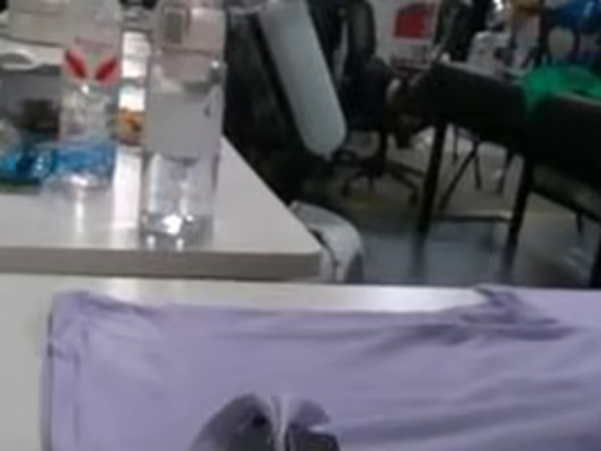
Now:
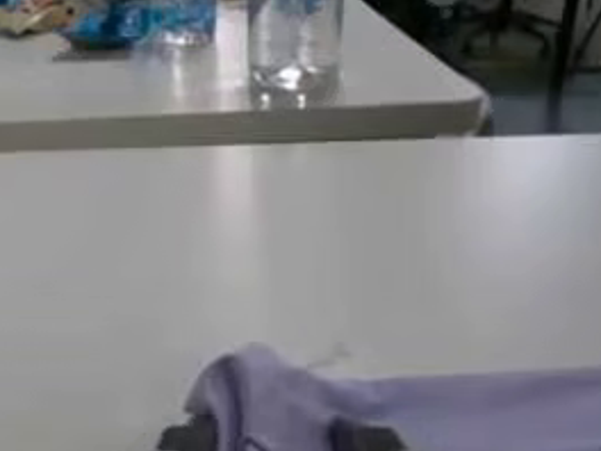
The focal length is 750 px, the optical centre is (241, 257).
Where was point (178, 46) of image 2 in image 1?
[82, 187]
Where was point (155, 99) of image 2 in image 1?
[59, 233]
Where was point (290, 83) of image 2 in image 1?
[171, 228]
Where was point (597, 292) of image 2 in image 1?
[378, 404]
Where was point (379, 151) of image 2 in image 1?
[236, 290]
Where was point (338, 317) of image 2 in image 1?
[189, 415]
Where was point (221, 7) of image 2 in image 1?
[120, 154]
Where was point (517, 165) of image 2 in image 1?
[339, 307]
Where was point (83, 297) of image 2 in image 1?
out of view
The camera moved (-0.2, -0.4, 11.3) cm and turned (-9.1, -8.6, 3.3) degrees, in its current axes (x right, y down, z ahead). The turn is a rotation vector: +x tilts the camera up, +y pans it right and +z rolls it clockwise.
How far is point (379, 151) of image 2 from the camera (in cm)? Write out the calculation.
In image 1: (236, 290)
Lens distortion: small
Without the rotation = (236, 290) rotated by (9.1, 8.6, -3.3) degrees = (348, 167)
Shift in x = 348 - 379 = -31 px
Pixels from centre = 348 - 241 = 107 px
Depth = (focal length × move right - pixels from centre × move ahead) / shift = (750 × (-0.2) - 107 × 11.3) / (-31) = (-150 - 1209.1) / (-31) = -1359.1 / (-31) = 43.8 cm
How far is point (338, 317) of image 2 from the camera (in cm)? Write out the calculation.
In image 1: (189, 415)
Lens distortion: small
Without the rotation = (189, 415) rotated by (9.1, 8.6, -3.3) degrees = (307, 293)
Shift in x = 307 - 338 = -31 px
Pixels from centre = 307 - 241 = 66 px
Depth = (focal length × move right - pixels from centre × move ahead) / shift = (750 × (-0.2) - 66 × 11.3) / (-31) = (-150 - 745.8) / (-31) = -895.8 / (-31) = 28.9 cm
